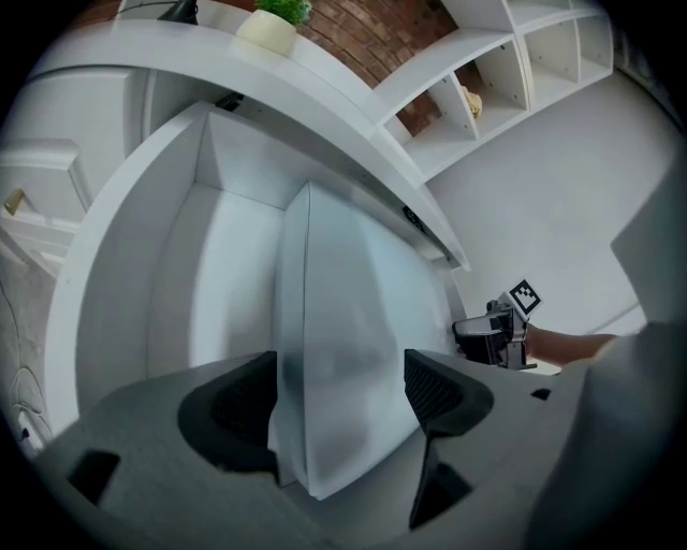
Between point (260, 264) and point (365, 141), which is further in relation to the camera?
point (260, 264)

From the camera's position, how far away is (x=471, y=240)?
0.630 metres

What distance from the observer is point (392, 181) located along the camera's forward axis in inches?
4.40

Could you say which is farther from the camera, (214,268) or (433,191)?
(433,191)

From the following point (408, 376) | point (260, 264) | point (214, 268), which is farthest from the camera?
point (260, 264)

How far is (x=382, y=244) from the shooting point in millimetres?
140

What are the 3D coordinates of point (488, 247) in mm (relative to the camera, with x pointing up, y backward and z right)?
(120, -569, 640)

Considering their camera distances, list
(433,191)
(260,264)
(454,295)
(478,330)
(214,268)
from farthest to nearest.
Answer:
(433,191), (454,295), (478,330), (260,264), (214,268)

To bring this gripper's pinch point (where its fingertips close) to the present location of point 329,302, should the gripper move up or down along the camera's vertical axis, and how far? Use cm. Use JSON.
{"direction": "up", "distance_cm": 3.8}

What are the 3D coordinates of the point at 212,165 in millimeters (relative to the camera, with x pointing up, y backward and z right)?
(102, -110, -124)

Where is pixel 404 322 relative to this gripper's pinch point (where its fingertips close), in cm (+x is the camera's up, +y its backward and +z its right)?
(1.4, -1.5, 4.1)

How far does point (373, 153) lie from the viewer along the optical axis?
0.089 m

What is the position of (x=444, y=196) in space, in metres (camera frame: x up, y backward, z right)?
(0.426, -0.742, 0.546)

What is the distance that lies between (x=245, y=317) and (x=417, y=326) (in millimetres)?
147

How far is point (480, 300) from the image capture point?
22.57 inches

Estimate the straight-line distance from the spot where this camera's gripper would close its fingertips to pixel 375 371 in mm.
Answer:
22

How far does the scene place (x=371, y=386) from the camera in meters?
0.089

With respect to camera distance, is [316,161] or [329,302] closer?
[329,302]

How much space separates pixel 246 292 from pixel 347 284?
0.288 feet

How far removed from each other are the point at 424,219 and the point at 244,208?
19.4 centimetres

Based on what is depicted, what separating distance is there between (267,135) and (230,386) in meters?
0.157

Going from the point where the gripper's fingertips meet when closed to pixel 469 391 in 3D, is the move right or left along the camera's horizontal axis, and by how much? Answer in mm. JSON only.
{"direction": "right", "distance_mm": 32}

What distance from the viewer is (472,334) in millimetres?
217

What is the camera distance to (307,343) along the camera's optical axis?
84mm

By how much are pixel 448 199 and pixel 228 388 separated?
1.007 m

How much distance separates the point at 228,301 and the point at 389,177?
0.157 meters

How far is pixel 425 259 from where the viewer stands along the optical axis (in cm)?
29.5
